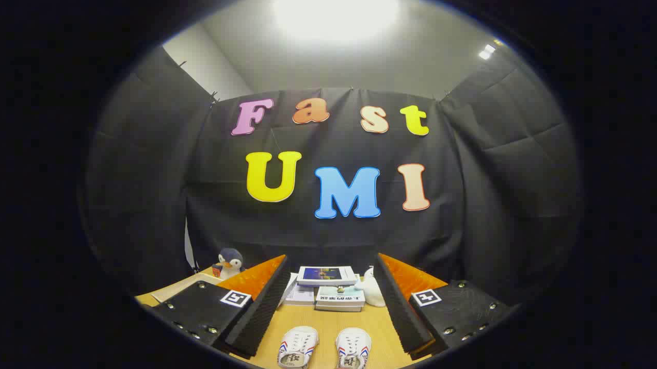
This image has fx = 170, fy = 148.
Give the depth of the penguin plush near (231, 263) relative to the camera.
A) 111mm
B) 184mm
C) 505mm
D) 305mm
C

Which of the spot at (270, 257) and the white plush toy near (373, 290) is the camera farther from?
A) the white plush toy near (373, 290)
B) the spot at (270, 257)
B

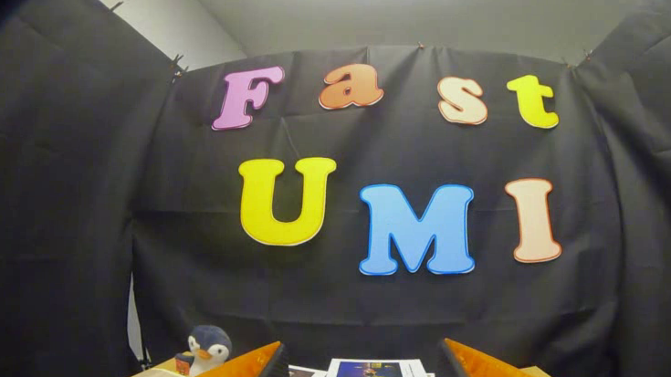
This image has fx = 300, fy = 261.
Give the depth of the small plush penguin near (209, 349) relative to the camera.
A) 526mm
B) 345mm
A

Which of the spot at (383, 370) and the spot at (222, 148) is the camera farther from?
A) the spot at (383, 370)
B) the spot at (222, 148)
B

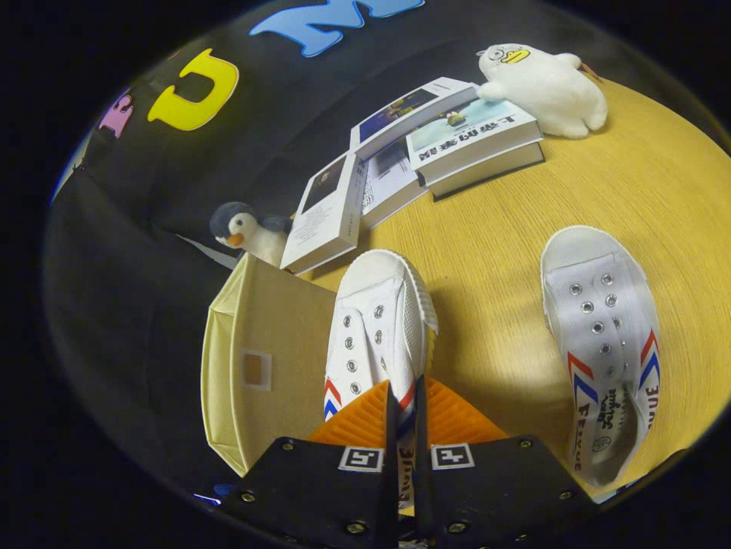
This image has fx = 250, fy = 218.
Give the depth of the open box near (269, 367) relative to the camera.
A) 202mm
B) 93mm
A

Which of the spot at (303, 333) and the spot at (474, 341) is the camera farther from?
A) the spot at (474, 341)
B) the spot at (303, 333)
B

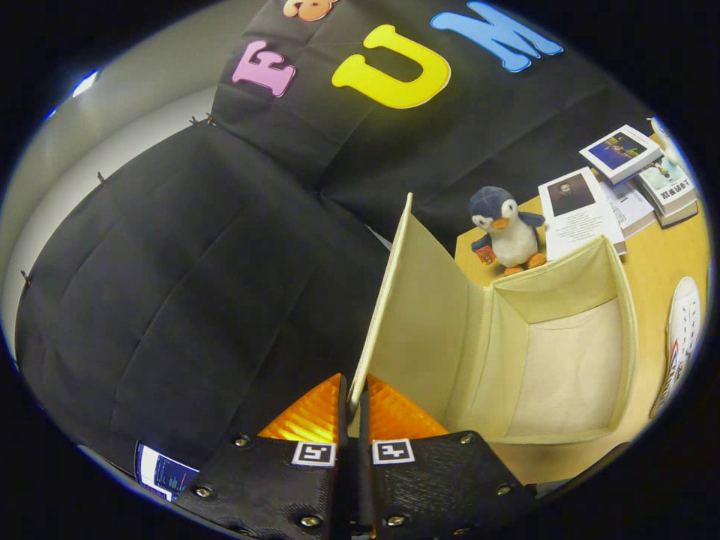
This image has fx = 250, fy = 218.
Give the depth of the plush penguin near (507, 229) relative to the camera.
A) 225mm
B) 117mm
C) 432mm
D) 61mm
C

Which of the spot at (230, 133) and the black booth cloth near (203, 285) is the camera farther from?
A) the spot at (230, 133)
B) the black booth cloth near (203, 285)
A

